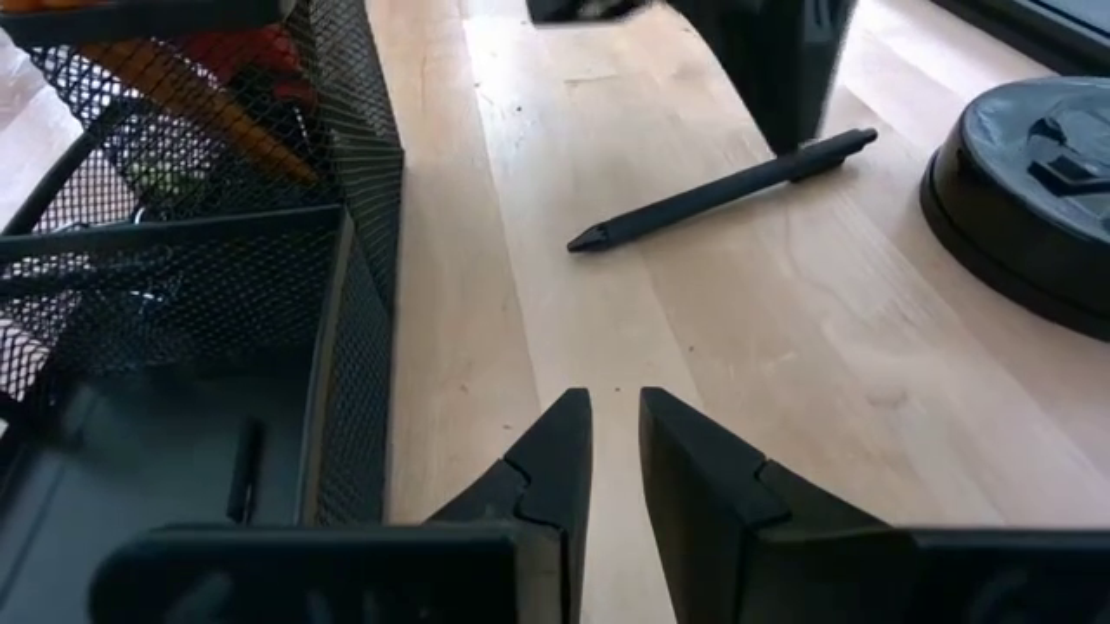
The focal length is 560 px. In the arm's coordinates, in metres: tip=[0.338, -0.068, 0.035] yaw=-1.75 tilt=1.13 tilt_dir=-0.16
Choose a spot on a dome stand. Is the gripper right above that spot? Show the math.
Dome stand: at (1024, 193)
Going straight down, the gripper lands at: (604, 515)
Error right in the image ≈ 0.141 m
Error up in the image ≈ 0.094 m
Image right, in the arm's axes = (cos(yaw), sin(yaw)) = (cos(-1.75), sin(-1.75)) = (-0.178, -0.984)
Image up, in the arm's axes = (-sin(yaw), cos(yaw)) = (0.984, -0.178)
Move = error right × image right + error up × image up = 0.141 × (-0.178, -0.984) + 0.094 × (0.984, -0.178) = (0.067, -0.155) m
Goal = tip + move = (0.338, -0.068) + (0.067, -0.155) = (0.405, -0.223) m
Length of the move = √(0.067² + (-0.155)²) = 0.169 m
Lined up (within 0.02 m)? 0.169 ≥ 0.02, so no
